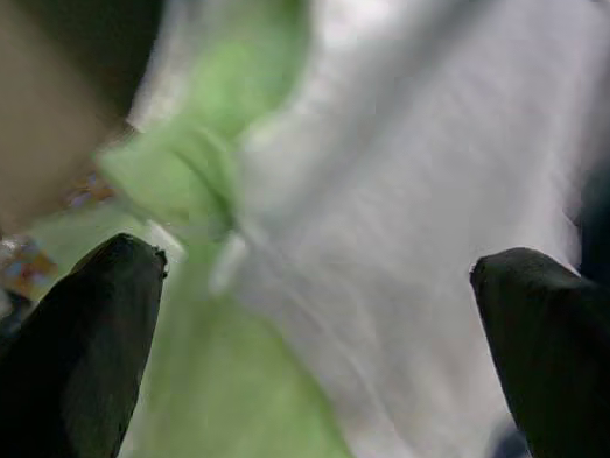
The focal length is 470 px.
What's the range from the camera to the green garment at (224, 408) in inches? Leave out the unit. 9.0
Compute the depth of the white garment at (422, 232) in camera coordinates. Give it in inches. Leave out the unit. 5.7
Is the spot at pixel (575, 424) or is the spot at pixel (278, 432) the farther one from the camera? spot at pixel (278, 432)
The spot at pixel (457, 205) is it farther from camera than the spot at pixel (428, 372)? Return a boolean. false
